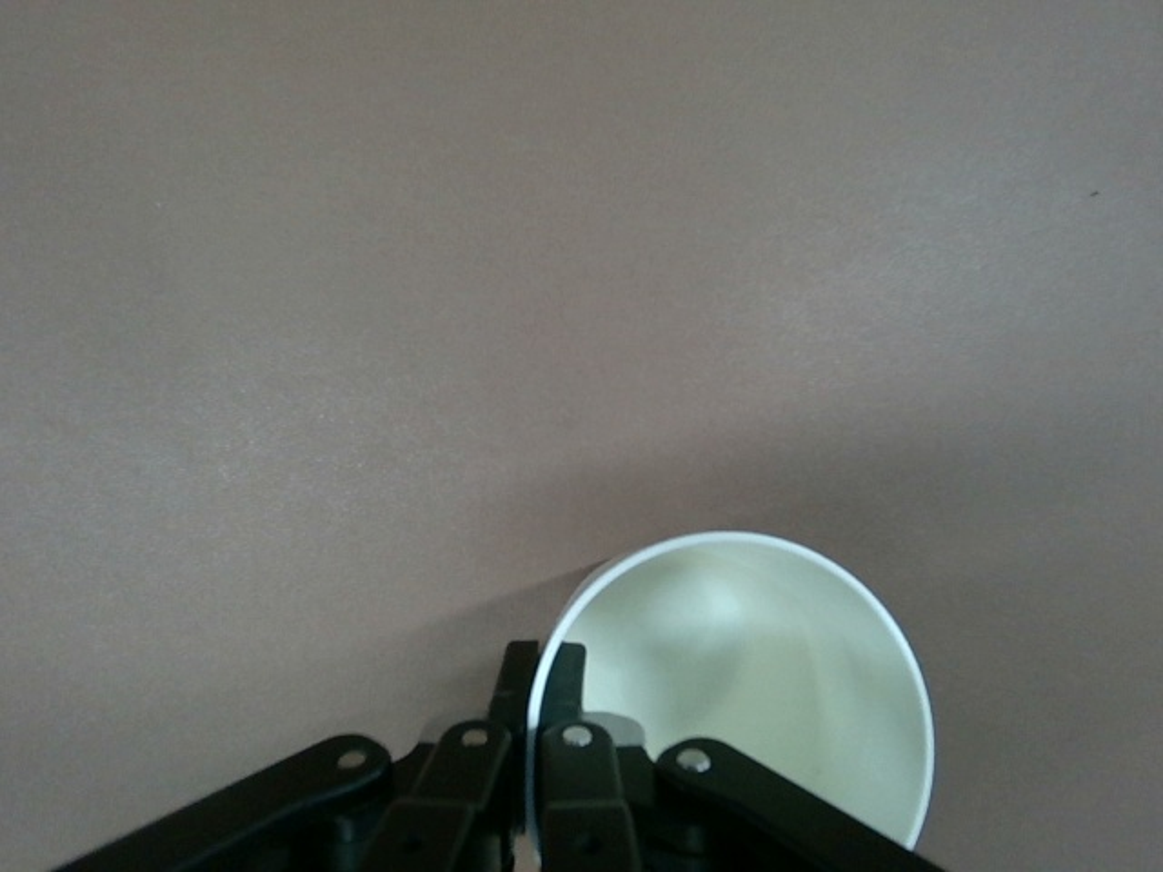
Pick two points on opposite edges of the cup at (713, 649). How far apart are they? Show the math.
Actual size: about 7.6 cm
Opposite edges: (571, 603), (933, 722)
Size in the image = sqrt((933 - 571)^2 + (722 - 603)^2) = 381 px
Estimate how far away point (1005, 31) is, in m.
0.227
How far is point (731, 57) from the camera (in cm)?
22.1
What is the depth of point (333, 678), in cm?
20.2
